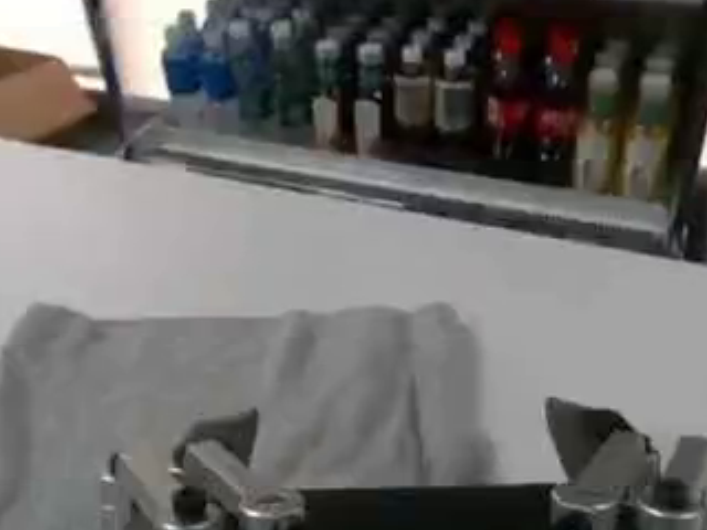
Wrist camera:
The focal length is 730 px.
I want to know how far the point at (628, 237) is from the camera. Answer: Around 1.01 m.
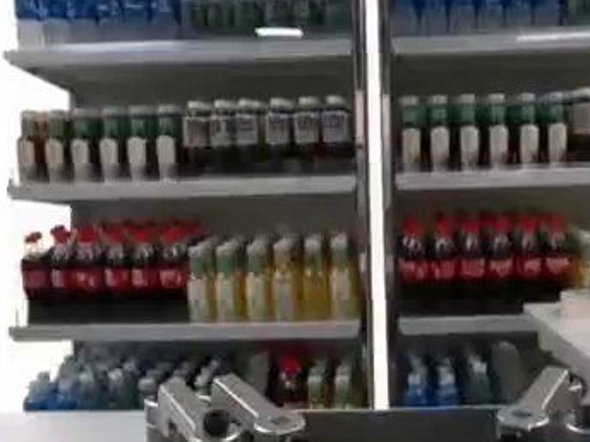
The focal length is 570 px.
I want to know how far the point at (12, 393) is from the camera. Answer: Around 2.25 m.
